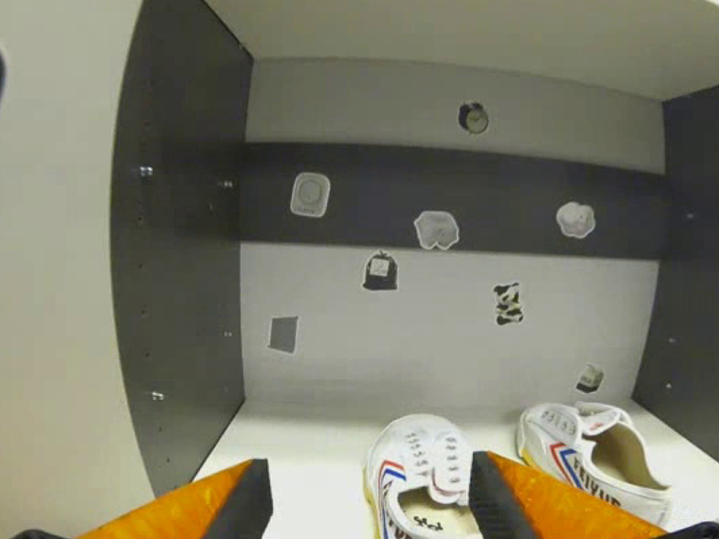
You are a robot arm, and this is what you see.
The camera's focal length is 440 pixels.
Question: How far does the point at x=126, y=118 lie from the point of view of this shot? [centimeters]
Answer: About 18.3 centimeters

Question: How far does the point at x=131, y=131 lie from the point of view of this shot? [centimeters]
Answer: About 19.3 centimeters

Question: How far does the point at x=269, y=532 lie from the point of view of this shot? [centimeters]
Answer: About 25.1 centimeters

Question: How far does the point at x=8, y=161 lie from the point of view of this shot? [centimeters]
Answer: About 10.7 centimeters

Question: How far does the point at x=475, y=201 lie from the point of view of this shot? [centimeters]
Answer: About 43.5 centimeters

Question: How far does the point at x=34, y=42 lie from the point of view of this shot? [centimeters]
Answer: About 10.1 centimeters

